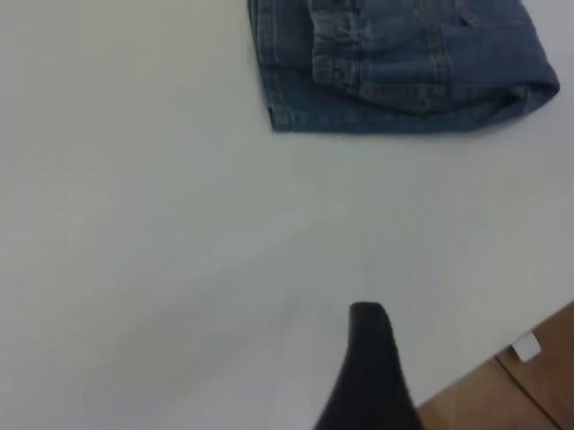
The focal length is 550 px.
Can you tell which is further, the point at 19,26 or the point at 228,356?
the point at 19,26

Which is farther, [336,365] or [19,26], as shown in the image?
[19,26]

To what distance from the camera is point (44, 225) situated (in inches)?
18.48

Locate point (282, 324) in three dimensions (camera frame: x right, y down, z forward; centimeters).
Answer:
(-0.9, 8.0, 43.2)

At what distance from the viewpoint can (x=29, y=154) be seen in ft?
1.655

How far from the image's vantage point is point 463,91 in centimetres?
50.4

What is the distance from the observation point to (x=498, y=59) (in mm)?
503

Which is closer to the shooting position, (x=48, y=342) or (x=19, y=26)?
(x=48, y=342)

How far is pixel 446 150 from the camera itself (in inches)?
20.46

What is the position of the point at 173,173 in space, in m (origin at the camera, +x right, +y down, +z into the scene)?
(-0.108, -0.046, 0.498)

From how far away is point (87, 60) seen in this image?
1.841 ft

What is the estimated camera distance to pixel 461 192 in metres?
0.498

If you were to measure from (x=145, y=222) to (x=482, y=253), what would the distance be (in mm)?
289

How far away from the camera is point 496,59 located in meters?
0.503

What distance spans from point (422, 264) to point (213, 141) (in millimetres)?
222

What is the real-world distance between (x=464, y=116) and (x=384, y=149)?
82mm

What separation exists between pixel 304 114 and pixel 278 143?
0.039 meters

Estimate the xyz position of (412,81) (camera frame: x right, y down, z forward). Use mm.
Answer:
(109, -130, 503)

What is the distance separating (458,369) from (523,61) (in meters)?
0.284

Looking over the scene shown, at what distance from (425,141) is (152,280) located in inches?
11.09

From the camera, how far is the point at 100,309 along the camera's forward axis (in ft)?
1.425
